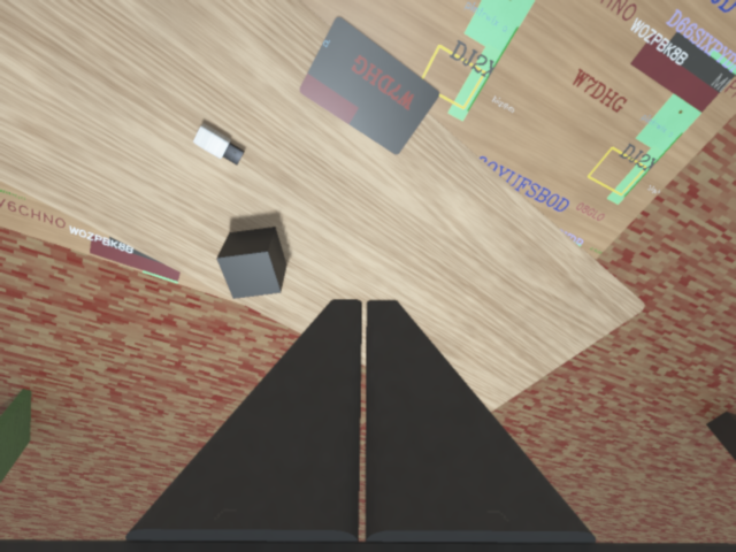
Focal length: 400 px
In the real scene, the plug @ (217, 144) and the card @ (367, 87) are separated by 115 millimetres, point to point.
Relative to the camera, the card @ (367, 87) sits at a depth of 284 millimetres.
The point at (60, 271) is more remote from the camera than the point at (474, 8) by 1165 millimetres.
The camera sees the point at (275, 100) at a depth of 287 millimetres.
